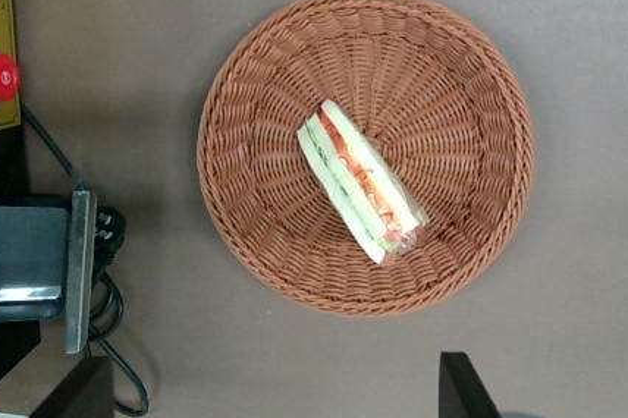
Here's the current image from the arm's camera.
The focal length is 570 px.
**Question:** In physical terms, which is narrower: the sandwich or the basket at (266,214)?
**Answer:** The sandwich.

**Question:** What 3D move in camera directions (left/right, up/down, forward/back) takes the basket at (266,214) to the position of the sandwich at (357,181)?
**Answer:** Right by 8.8 cm, up by 4.0 cm, back by 8.4 cm.

